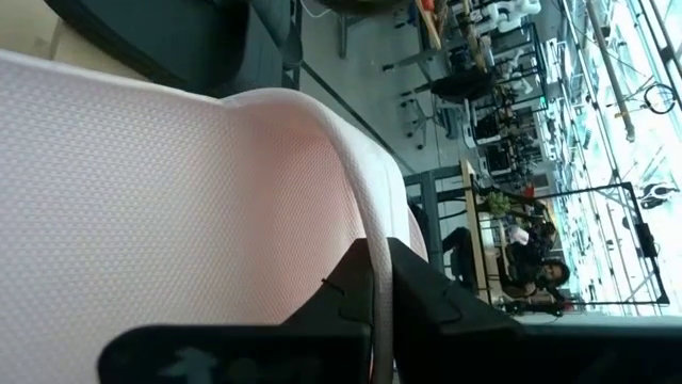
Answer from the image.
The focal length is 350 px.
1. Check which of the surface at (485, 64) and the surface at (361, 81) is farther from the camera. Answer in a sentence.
Between the surface at (485, 64) and the surface at (361, 81), the one lying at greater depth is the surface at (485, 64).
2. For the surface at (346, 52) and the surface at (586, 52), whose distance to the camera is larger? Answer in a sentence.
Comparing the surface at (346, 52) with the surface at (586, 52), the object at greater depth is the surface at (586, 52).
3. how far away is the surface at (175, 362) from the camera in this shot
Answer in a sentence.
The image puts the surface at (175, 362) at a depth of 0.04 meters.
